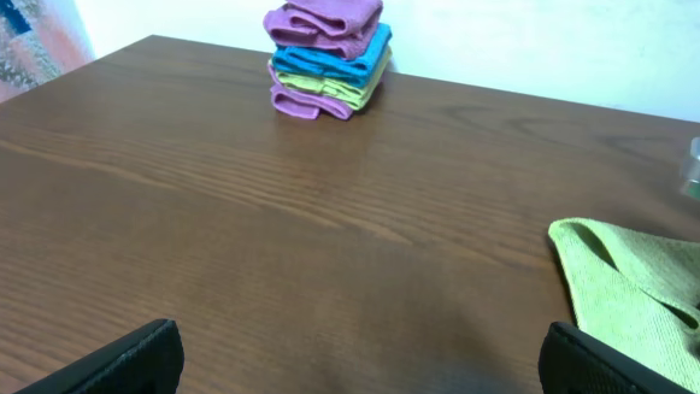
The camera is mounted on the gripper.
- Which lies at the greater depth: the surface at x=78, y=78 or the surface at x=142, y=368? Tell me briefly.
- Farther: the surface at x=78, y=78
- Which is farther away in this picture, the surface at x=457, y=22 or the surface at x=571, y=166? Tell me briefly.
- The surface at x=457, y=22 is the farther one.
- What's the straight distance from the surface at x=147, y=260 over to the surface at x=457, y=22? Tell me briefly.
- 50.6 centimetres or so.
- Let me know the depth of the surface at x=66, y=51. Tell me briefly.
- Maybe 75.3 centimetres.
